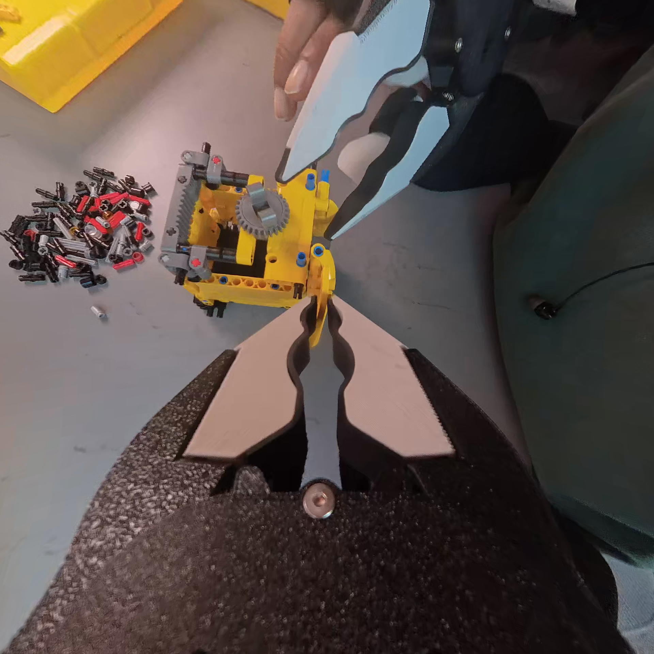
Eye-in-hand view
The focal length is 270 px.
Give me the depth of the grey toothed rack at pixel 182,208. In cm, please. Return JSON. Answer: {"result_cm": 15.5}
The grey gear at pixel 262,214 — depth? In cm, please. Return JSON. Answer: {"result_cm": 14.1}
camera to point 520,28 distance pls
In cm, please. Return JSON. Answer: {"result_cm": 15.8}
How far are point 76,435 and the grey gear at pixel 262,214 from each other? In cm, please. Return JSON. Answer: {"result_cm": 22.0}
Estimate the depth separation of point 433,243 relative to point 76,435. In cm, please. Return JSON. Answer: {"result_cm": 7.1}
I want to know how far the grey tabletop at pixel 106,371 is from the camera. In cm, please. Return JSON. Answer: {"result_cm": 21.9}
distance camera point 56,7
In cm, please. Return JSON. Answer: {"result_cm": 27.0}
